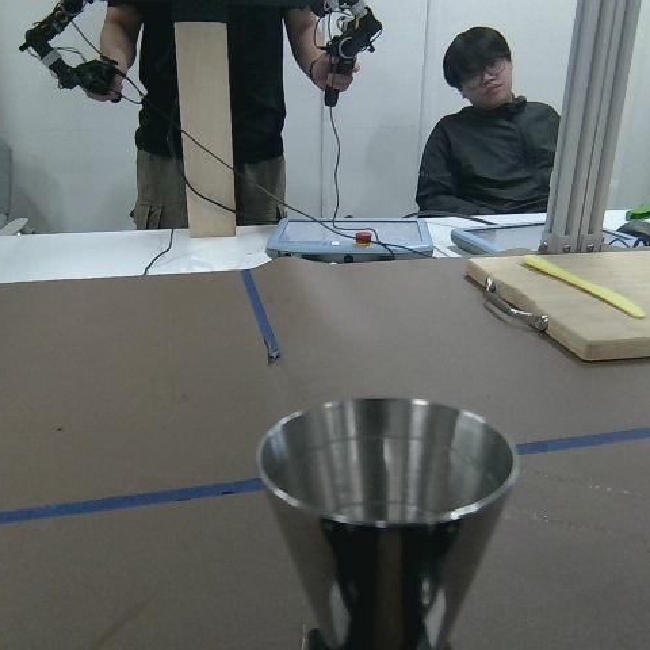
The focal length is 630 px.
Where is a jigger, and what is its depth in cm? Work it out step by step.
Position in the image: (400, 574)
Edges: (279, 524), (494, 524)
Span in the image = 494 - 279 = 215 px
Physical span ≈ 6.5 cm
Distance from the camera = focal length · physical span / span in the image = 630 · 6.5 / 215 = 19.0 cm
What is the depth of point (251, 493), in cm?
32.8
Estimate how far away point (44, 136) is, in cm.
232.1
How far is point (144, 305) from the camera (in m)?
0.59
